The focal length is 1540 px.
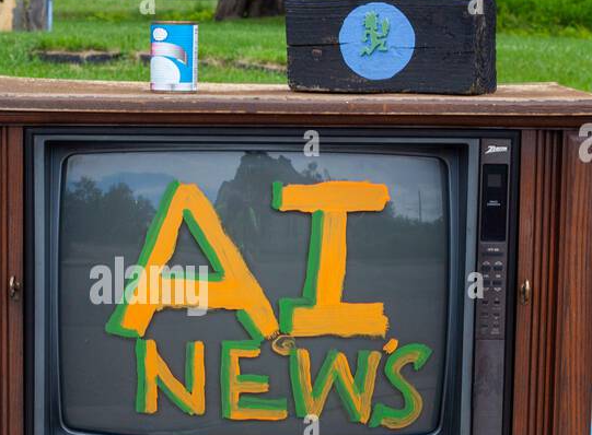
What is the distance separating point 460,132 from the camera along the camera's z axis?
3.51m

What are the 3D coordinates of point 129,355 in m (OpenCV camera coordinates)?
(-0.38, 0.32, 3.53)

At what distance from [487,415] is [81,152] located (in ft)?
3.62

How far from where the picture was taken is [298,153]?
3.52 metres

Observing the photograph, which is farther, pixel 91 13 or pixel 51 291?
pixel 91 13

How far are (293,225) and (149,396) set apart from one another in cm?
51

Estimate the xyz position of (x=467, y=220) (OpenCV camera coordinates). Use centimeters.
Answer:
(38, 1, 353)

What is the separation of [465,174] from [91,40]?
62.2ft

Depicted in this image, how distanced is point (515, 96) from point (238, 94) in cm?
64

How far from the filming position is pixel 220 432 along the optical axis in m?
3.56

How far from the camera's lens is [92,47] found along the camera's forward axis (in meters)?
21.2

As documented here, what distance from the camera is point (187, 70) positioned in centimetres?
372

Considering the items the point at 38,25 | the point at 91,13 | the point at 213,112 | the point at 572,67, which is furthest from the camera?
the point at 91,13

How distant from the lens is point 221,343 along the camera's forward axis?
11.6 ft

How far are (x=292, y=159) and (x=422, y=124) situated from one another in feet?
0.98

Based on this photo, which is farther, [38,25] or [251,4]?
[251,4]

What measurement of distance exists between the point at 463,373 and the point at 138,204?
832 millimetres

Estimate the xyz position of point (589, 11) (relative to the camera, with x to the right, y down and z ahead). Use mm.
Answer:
(6706, -4711, 36871)

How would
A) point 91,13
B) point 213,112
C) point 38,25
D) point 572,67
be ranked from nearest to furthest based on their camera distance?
point 213,112, point 572,67, point 38,25, point 91,13

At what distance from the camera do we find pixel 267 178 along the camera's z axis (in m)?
3.51

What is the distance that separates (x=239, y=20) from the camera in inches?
1339

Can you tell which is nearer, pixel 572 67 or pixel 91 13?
pixel 572 67

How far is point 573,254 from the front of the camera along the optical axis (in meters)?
3.55
